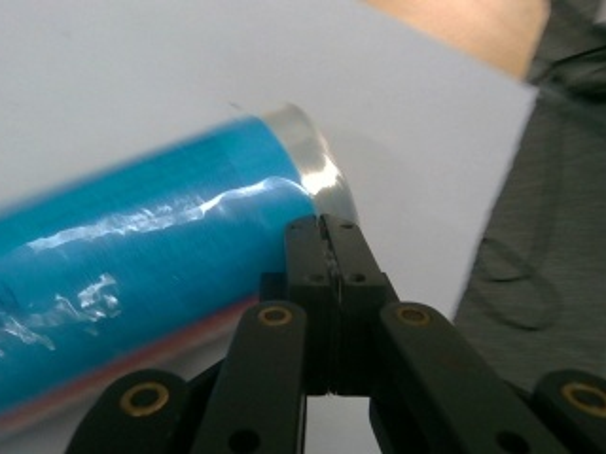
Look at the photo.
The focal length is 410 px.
[request] From point x=529, y=99, how far is the roll located at x=101, y=275?
[reply] Estimated: 209 mm.
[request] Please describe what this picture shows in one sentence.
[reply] A black robotic gripper is positioned at the end of a shiny blue cylindrical object that lies on a white surface, with cables visible on a grey floor in the background.
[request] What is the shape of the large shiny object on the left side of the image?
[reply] The object is cylindrical.
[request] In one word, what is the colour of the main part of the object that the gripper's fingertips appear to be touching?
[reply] Blue
[request] How far back is point x=341, y=411 relative to the roll located at x=101, y=275, as seen by the camera?
[reply] My estimate is 36 mm.
